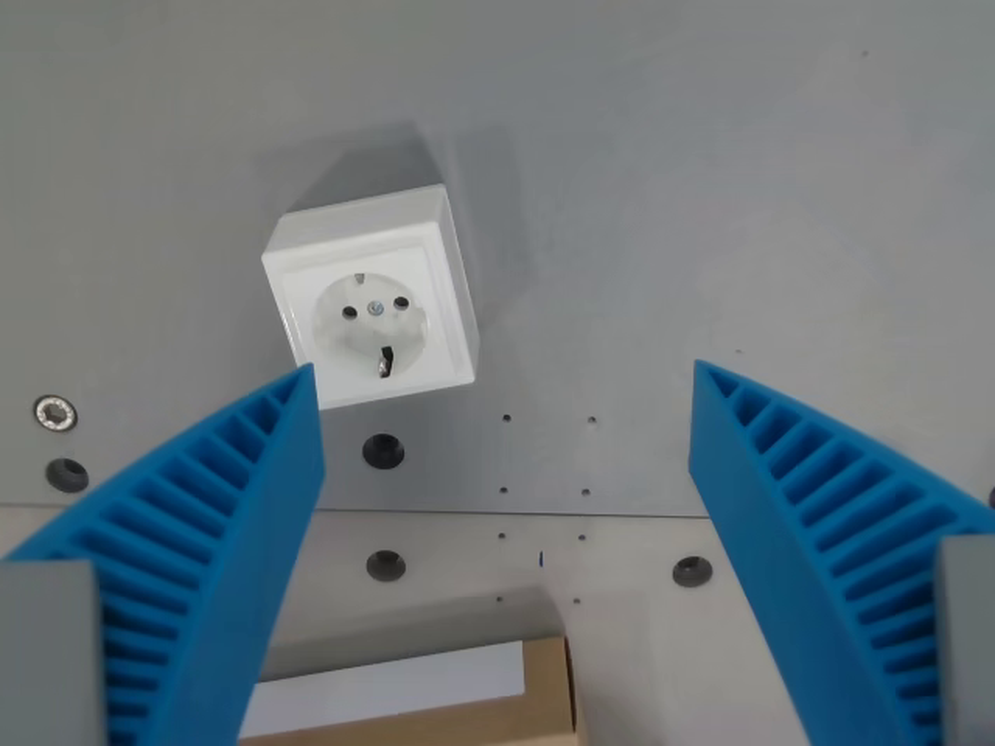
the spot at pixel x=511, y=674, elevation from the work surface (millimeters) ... 25
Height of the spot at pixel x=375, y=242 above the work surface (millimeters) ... 47
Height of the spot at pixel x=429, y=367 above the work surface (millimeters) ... 49
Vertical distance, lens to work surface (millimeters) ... 347
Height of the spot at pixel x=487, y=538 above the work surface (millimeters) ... 0
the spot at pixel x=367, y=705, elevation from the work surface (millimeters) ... 30
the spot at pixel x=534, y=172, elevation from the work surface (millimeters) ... 0
